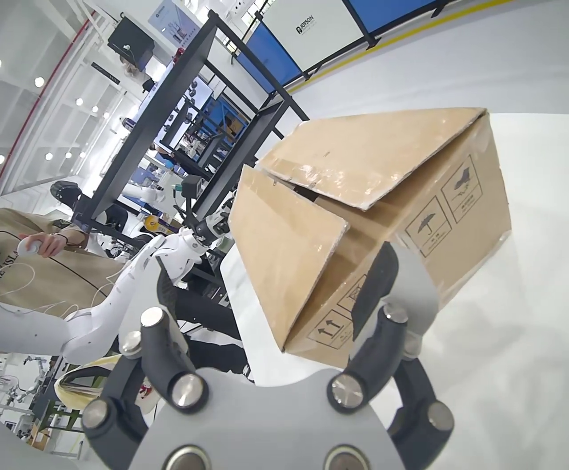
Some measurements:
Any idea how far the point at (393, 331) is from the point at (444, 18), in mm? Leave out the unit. 2839
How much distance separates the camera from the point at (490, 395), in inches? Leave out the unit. 7.0
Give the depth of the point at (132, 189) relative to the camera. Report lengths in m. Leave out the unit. 1.416
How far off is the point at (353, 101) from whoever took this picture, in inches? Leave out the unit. 79.0
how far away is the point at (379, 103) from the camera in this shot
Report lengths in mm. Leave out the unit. 1685
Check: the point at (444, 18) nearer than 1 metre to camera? No
